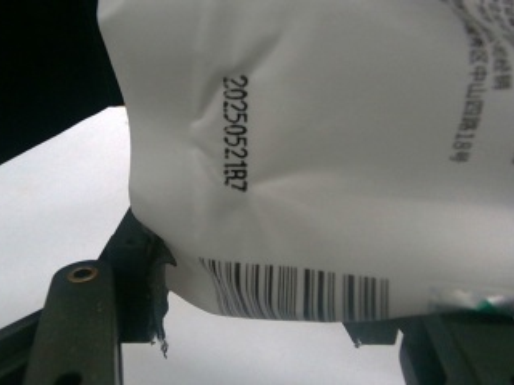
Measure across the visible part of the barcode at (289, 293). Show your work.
Actual size ≈ 3.3 cm
Endpoints: (216, 287), (387, 302)
Size in the image = √((387 - 216)² + (302 - 287)²) = 172 px
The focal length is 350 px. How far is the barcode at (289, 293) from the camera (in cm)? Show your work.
Distance from the camera = focal length × actual size / size in the image = 350 × 3.3 / 172 = 6.7 cm
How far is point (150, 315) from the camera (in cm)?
7.6
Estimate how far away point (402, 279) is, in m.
0.063
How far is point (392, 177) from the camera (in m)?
0.063
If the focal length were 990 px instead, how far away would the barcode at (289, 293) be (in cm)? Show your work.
Distance from the camera = focal length × actual size / size in the image = 990 × 3.3 / 172 = 19.0 cm
